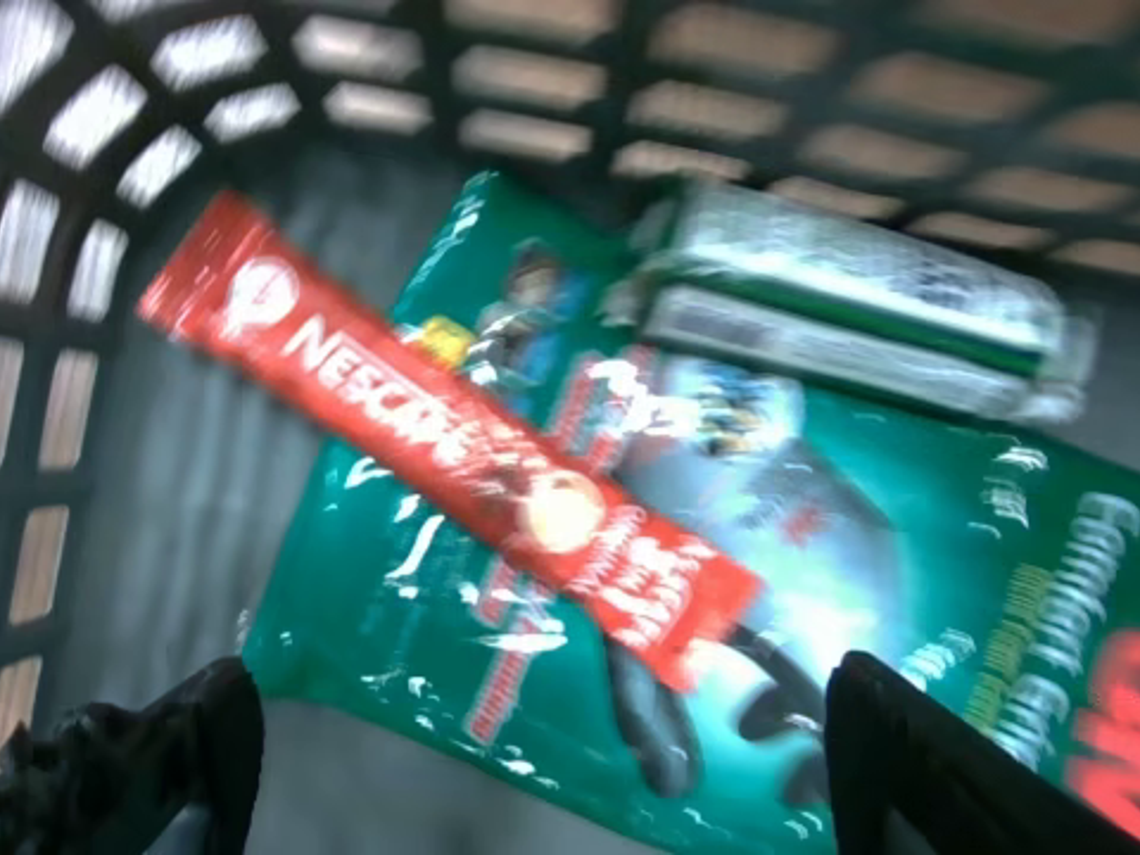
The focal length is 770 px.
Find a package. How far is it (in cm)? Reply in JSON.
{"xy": [775, 286], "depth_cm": 16.4}
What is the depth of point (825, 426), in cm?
18.7
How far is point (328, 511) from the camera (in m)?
0.180
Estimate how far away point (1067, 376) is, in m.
0.176
